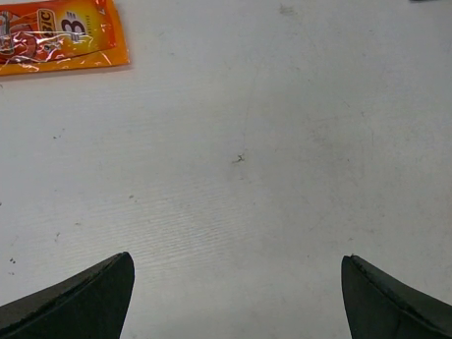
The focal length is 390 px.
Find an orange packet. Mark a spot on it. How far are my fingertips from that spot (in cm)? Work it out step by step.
Where the fingertips would meet: at (238, 261), depth ≈ 14.9 cm
Orange packet: at (60, 34), depth ≈ 34.4 cm
Forward = object depth - fingertip depth = 34.4 - 14.9 = 19.5 cm
Right of the fingertips ≈ -16.7 cm
Down from the fingertips ≈ -18.1 cm
Straight-line distance = √(forward² + right² + down²) = √(19.5² + (-16.7)² + (-18.1)²) = 31.4 cm
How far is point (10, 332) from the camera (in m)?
0.07
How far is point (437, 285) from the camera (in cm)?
38.0
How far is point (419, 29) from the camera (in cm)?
42.3
